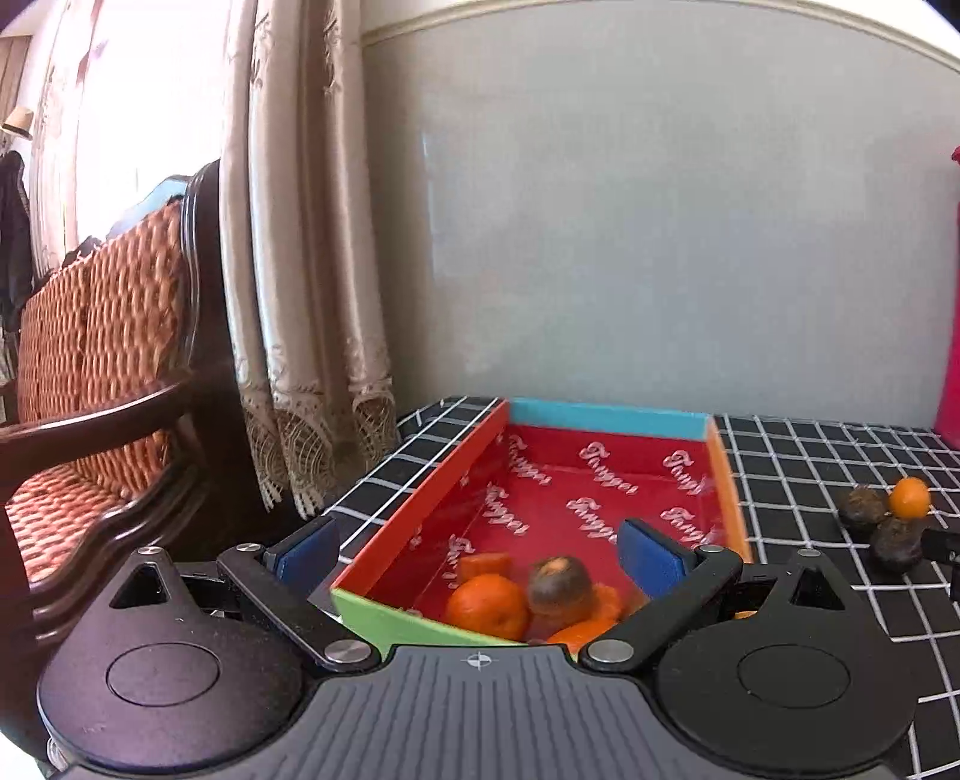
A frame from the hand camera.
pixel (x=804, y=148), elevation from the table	33.3 cm
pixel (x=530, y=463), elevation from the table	0.0 cm
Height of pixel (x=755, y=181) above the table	27.8 cm
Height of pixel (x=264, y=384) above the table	4.3 cm
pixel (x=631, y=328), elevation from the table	8.7 cm
